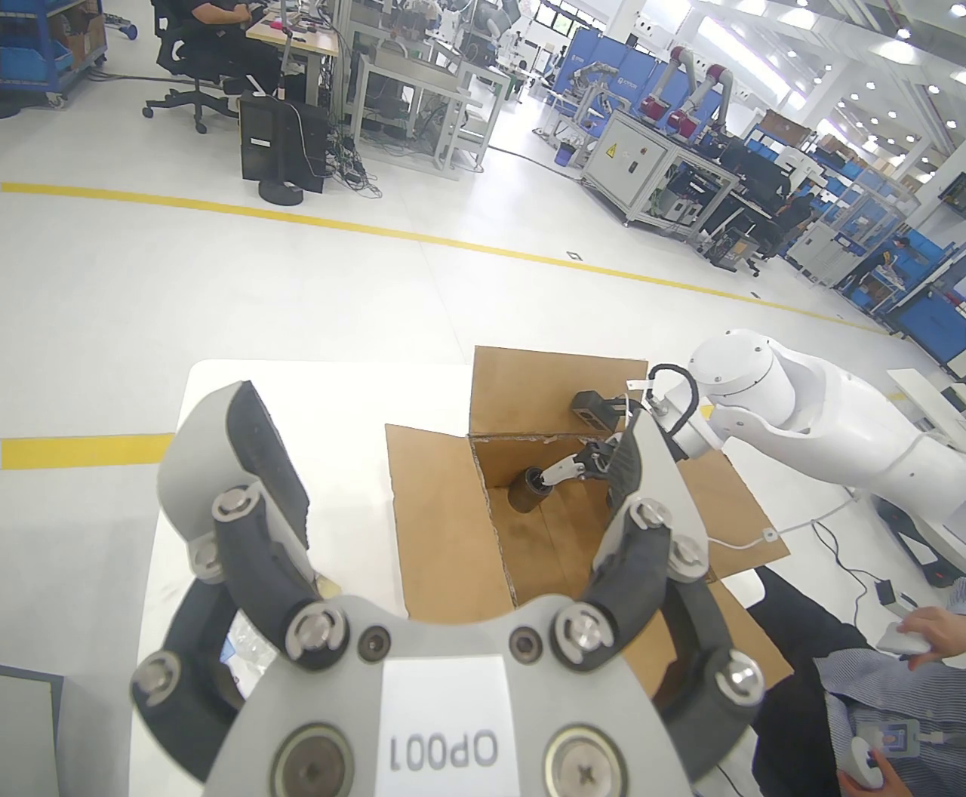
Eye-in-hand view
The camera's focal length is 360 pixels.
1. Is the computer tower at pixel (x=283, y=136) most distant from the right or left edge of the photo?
right
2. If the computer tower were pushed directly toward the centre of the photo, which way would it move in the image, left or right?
right
